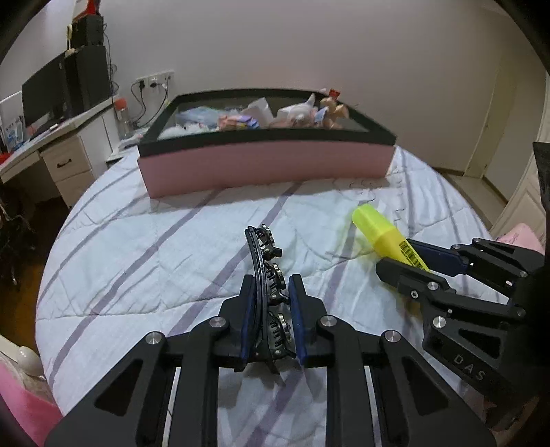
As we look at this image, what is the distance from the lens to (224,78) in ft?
3.347

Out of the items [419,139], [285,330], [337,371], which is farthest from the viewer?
[419,139]

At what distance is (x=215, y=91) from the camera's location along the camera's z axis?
1.045ft

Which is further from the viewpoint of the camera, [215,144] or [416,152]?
[416,152]

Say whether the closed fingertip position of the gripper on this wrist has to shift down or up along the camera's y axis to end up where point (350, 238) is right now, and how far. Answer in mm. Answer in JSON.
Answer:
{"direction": "up", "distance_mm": 25}

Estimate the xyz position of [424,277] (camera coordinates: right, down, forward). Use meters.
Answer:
(0.092, 0.030, 0.098)

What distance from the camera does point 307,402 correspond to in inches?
3.11

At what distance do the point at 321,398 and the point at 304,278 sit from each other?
7.8cm

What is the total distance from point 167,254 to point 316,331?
11.6 centimetres

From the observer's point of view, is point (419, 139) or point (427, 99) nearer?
point (427, 99)

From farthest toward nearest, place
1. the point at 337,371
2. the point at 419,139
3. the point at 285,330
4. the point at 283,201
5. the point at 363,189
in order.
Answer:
the point at 419,139, the point at 363,189, the point at 283,201, the point at 285,330, the point at 337,371

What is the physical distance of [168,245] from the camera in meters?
0.147

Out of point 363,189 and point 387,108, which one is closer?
point 363,189

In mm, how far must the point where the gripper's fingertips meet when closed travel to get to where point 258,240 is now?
28

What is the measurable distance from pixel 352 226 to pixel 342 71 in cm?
145.9

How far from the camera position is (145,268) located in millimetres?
131

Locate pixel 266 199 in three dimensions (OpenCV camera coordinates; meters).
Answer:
(-0.003, -0.024, 0.191)

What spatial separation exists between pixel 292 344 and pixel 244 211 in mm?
114

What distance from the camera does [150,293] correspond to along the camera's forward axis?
118mm

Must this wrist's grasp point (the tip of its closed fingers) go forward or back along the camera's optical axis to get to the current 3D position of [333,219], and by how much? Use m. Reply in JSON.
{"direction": "forward", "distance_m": 0.046}

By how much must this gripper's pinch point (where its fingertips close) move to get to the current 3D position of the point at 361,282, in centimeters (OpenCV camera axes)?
(6.4, 0.5, 0.4)

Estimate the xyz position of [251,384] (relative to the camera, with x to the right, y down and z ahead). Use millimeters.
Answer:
(-10, 81, 86)

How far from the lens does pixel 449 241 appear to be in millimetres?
162

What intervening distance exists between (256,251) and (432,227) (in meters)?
0.188

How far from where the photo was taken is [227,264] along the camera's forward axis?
0.140 metres

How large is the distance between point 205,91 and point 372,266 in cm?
37.5

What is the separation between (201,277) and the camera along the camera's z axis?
13.1 cm
